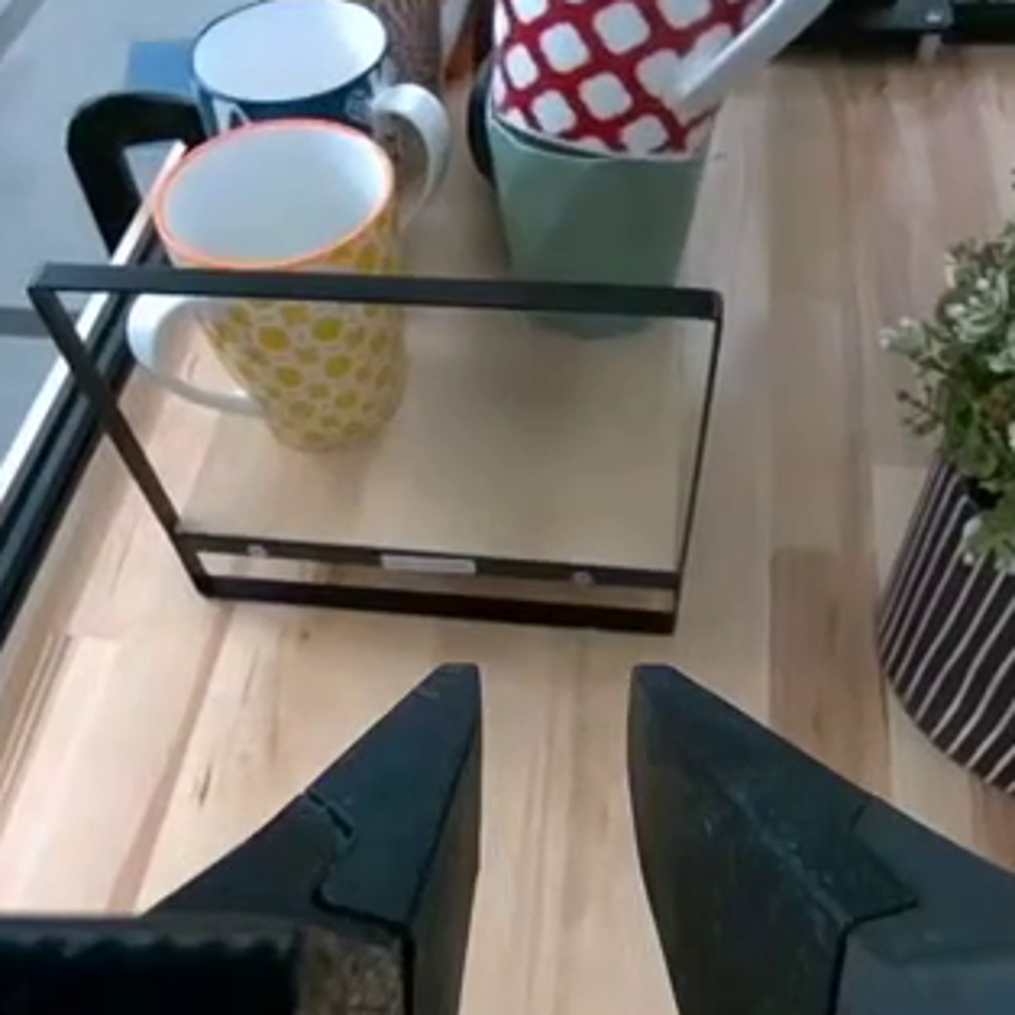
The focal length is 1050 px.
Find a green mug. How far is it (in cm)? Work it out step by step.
Location: (599, 211)
Edges: (497, 192), (687, 230)
Span in pixels = √((687 - 497)² + (230 - 192)²) = 194 px
Physical span ≈ 7.0 cm
Distance from the camera = focal length · physical span / span in pixels = 1050 · 7.0 / 194 = 37.9 cm
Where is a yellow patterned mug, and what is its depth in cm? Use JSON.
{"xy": [276, 198], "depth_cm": 39.4}
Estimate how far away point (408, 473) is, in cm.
43.1
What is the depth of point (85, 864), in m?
0.39
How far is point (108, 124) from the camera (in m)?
0.62
